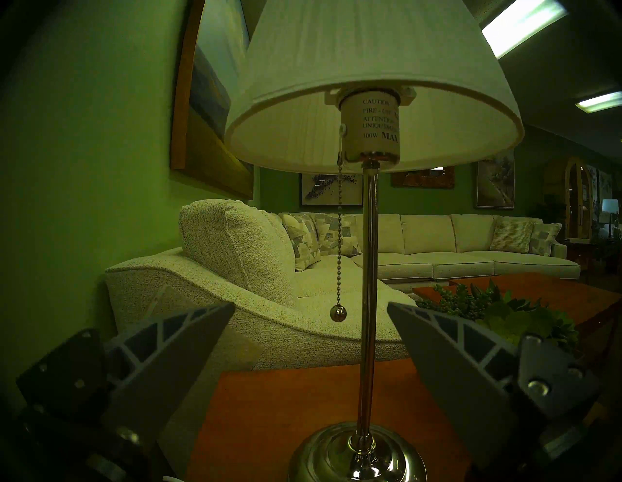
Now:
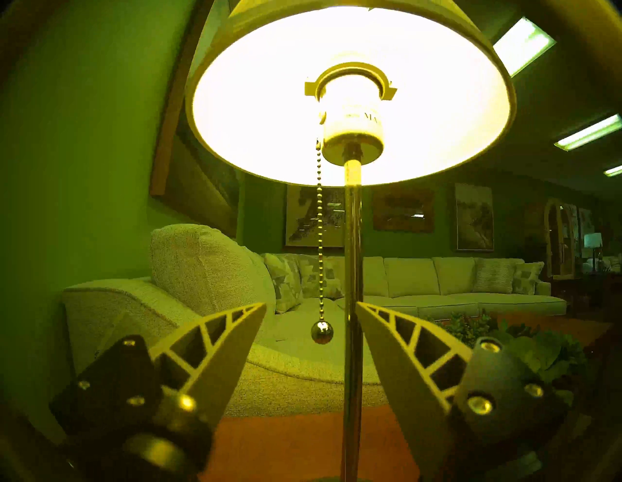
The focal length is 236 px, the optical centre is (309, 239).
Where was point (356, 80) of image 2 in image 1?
[376, 98]
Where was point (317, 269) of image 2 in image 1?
[334, 228]
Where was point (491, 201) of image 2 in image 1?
[513, 157]
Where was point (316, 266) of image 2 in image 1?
[333, 225]
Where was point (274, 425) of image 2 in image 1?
[301, 375]
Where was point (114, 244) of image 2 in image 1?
[144, 220]
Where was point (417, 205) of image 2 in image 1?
hidden
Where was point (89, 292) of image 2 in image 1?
[130, 271]
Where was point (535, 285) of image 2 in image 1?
[551, 246]
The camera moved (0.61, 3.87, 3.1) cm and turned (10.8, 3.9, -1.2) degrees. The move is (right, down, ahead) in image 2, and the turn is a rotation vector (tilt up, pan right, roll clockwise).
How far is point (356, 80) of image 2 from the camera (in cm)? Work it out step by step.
Same point in image 1: (376, 98)
Lens distortion: too large to triangulate
Estimated depth ≈ 15.1 cm
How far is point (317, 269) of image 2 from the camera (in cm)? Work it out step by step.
Same point in image 1: (334, 228)
Lens distortion: small
With the camera's turn undone = (334, 228) rotated by (-10.8, -3.9, 1.2) degrees = (318, 273)
Parallax in y = 273 − 269 = 4 px, too small to triangulate
Estimated depth ≈ 229.2 cm
